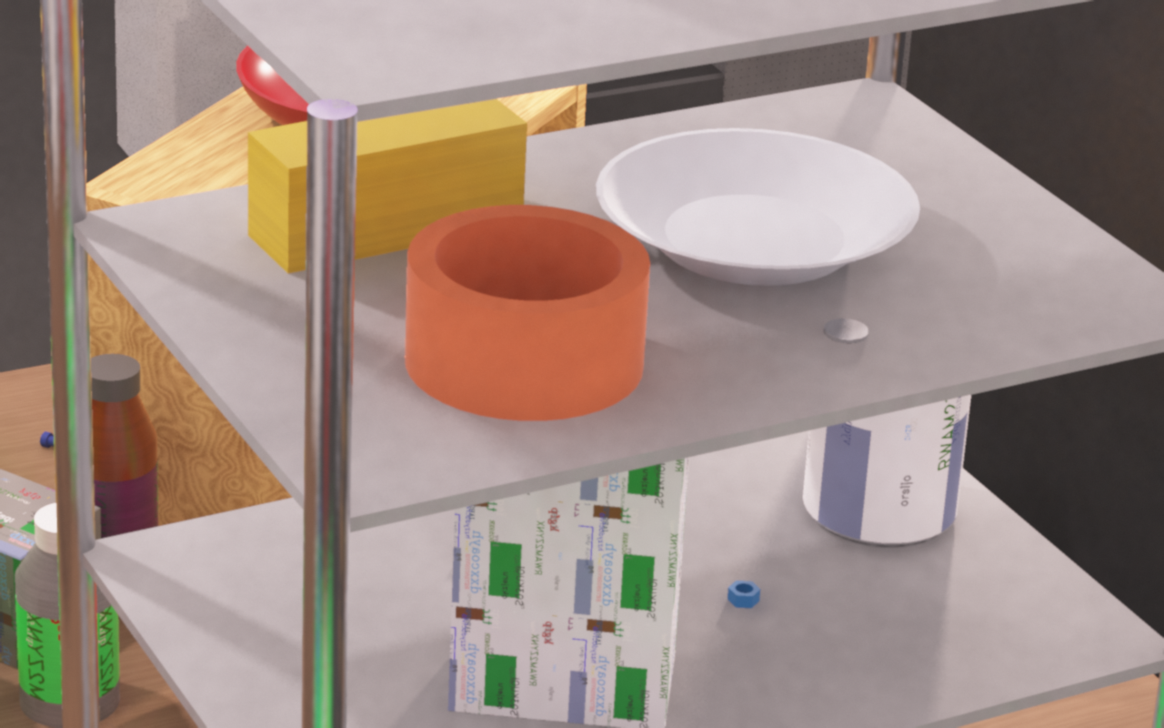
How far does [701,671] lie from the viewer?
1.49m

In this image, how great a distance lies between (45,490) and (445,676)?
0.40m

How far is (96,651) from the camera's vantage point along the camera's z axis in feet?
5.18

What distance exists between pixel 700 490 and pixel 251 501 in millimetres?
326

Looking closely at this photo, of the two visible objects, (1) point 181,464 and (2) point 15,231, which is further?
(2) point 15,231

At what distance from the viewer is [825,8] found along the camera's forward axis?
1280mm

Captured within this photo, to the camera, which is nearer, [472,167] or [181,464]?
[472,167]

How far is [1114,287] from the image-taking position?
1.46 m

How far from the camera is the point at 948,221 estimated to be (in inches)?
59.50

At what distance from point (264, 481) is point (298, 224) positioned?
0.43 m

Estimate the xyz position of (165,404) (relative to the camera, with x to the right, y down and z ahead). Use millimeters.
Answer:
(-228, 22, 1845)

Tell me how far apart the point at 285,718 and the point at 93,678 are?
17.8 cm

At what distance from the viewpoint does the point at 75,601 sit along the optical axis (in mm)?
1559

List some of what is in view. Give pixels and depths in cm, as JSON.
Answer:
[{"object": "plate", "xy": [757, 203], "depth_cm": 150.9}]

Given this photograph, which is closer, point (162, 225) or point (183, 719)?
point (162, 225)

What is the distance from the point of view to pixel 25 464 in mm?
1961

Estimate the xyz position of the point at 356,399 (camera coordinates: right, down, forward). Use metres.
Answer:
(-0.090, 0.014, 1.340)

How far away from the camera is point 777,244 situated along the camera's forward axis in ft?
4.83
